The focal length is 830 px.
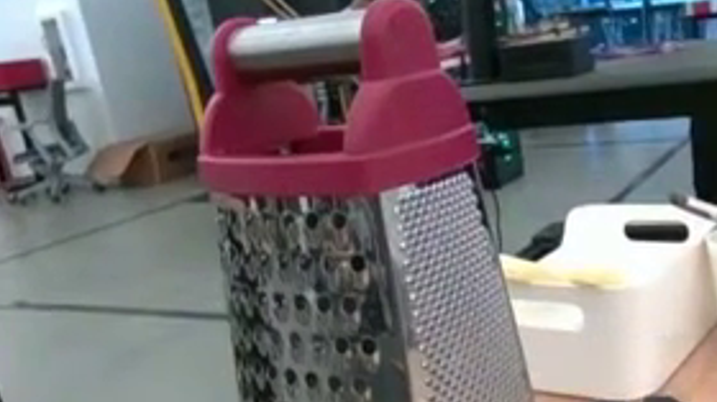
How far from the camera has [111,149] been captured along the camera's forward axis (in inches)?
251.19

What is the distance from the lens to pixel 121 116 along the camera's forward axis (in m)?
6.295

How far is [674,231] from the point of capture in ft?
2.077

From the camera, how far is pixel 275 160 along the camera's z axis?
34.3cm

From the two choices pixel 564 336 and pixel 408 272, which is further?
pixel 564 336

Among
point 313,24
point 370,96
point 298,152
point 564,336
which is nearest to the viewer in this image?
point 370,96

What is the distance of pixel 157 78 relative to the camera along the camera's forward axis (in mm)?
6482

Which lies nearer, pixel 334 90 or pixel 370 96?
pixel 370 96

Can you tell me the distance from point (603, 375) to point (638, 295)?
0.193 ft

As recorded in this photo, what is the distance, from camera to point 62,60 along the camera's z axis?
619.6cm

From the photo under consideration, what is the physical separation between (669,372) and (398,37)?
31.0cm

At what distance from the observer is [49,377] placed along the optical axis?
3.260 metres

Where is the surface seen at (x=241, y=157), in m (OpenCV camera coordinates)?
(-0.046, -0.017, 0.370)

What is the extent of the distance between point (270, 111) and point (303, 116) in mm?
14

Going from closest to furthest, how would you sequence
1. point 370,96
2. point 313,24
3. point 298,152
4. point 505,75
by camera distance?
point 370,96
point 313,24
point 298,152
point 505,75

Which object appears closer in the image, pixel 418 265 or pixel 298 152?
pixel 418 265

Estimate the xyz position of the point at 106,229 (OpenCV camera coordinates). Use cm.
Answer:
(-152.2, 19.5, 565.2)

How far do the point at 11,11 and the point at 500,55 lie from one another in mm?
5527

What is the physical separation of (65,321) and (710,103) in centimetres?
343.8

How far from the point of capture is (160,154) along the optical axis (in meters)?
6.446

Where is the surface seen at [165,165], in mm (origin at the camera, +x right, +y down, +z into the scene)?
(-1340, -238, 6501)

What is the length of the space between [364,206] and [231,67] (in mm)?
100

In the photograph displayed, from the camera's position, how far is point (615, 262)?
2.098ft
